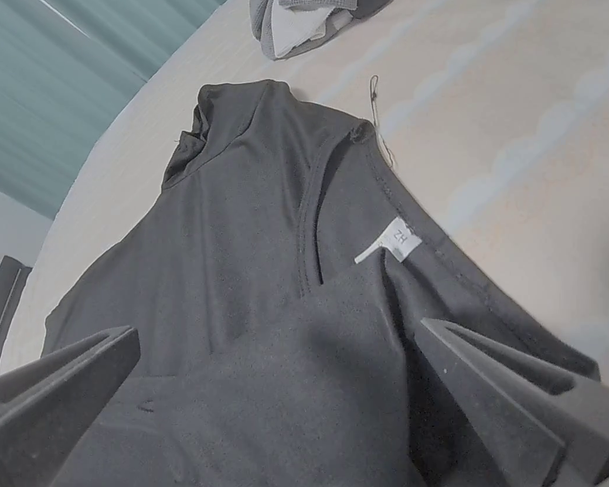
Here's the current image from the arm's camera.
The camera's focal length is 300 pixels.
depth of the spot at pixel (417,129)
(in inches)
Approximately 6.6in
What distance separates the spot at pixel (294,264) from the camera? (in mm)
Approximately 179mm
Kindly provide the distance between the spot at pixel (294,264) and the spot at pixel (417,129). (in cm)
Approximately 10.7cm
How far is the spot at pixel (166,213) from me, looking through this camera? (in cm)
Approximately 31.4cm
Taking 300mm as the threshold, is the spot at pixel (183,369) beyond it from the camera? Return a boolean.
False
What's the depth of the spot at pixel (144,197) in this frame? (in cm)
Approximately 41.1cm
